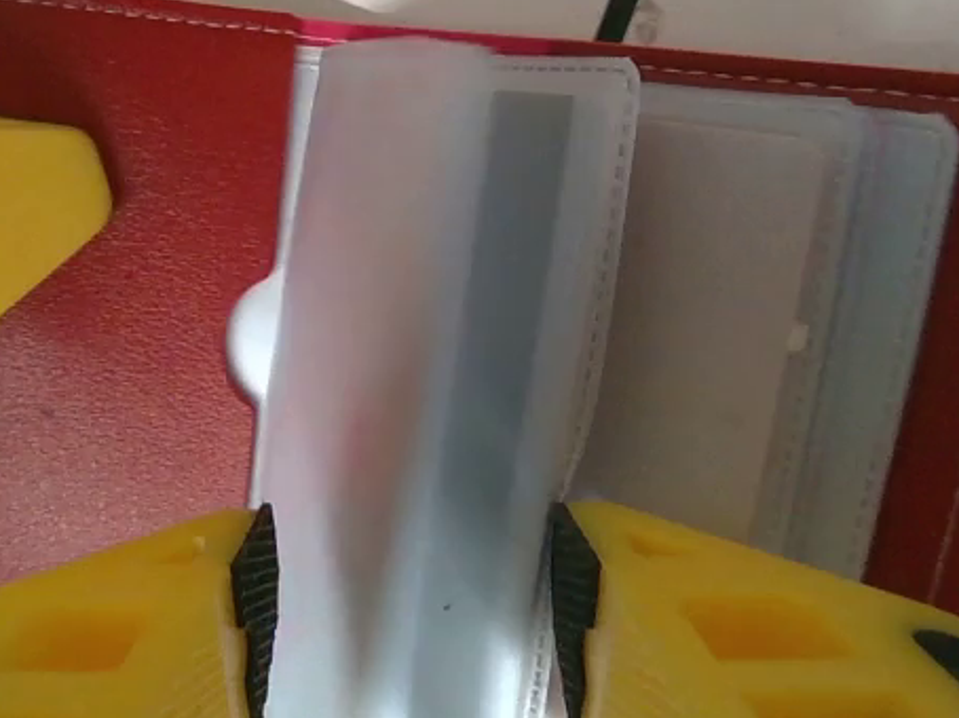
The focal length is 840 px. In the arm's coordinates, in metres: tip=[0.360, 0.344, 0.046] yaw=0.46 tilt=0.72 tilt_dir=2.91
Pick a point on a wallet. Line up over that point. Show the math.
Wallet: at (905, 237)
Where the gripper would land: (433, 536)
Offset right in the image ≈ 0.045 m
Offset up in the image ≈ 0.033 m
Image right, in the arm's axes = (cos(yaw), sin(yaw)) = (cos(0.46), sin(0.46)) = (0.896, 0.444)
Image up, in the arm's axes = (-sin(yaw), cos(yaw)) = (-0.444, 0.896)
Move = offset right · image right + offset up · image up = 0.045 · (0.896, 0.444) + 0.033 · (-0.444, 0.896) = (0.026, 0.050) m
Target = tip + move = (0.360, 0.344) + (0.026, 0.050) = (0.386, 0.394) m
Distance to move = √(0.026² + 0.050²) = 0.056 m
Lined up before moving (within 0.02 m)? 0.056 ≥ 0.02, so no
